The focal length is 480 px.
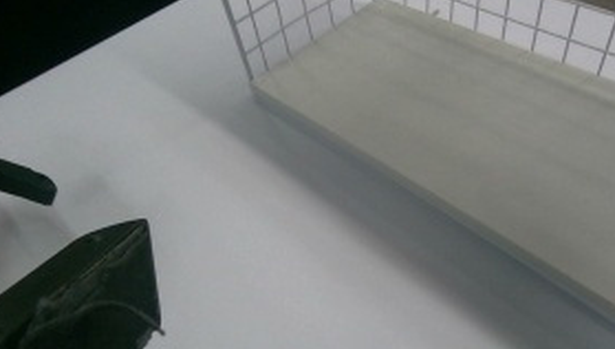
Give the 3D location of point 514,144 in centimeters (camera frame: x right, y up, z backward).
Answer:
(12.9, 1.9, -29.0)

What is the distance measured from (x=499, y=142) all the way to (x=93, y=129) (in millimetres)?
316

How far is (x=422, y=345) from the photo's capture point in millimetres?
235

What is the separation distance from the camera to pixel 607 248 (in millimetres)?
232

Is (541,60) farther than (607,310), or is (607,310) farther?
(541,60)

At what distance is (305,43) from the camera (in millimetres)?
432

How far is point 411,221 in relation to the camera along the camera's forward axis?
0.940 ft

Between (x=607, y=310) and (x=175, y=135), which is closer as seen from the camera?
(x=607, y=310)

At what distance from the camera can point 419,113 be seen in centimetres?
32.4

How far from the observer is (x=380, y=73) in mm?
362

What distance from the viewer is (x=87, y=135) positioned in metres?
0.405

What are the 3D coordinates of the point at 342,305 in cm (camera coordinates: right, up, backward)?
(2.0, -7.2, -25.9)

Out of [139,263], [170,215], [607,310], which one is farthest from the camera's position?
[170,215]

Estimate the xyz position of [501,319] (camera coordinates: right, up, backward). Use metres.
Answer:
(0.100, -0.074, -0.235)

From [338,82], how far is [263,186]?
0.099m

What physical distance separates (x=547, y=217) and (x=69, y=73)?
432mm

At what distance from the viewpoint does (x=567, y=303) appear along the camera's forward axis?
0.763 feet

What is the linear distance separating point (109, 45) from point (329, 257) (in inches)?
13.60

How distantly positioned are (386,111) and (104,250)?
10.80 inches

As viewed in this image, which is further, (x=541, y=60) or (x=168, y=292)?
(x=541, y=60)

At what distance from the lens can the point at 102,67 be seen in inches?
18.54

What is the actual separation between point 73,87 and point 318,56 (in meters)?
0.229

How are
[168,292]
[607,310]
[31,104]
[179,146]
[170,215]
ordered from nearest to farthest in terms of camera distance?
[607,310], [168,292], [170,215], [179,146], [31,104]
